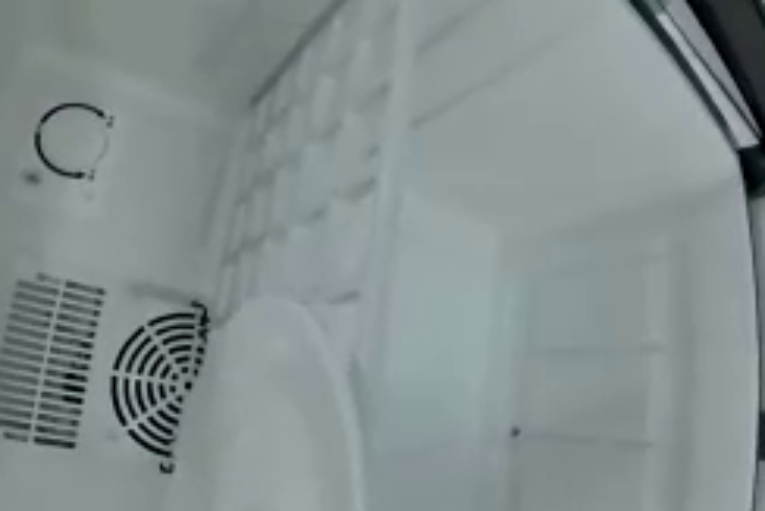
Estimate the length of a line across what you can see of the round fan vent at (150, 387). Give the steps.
Physical size ≈ 6.8 cm
Edge pixels: (135, 439), (172, 313)
Size in pixels = sqrt((172 - 135)^2 + (439 - 313)^2) = 131 px
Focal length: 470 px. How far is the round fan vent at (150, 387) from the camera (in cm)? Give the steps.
Distance = focal length * physical size / size in pixels = 470 * 6.8 / 131 = 24.4 cm
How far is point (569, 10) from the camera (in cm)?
17.8
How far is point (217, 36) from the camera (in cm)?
21.8
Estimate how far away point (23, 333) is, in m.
0.204
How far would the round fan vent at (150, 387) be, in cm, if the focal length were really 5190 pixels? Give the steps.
Distance = focal length * physical size / size in pixels = 5190 * 6.8 / 131 = 269.4 cm
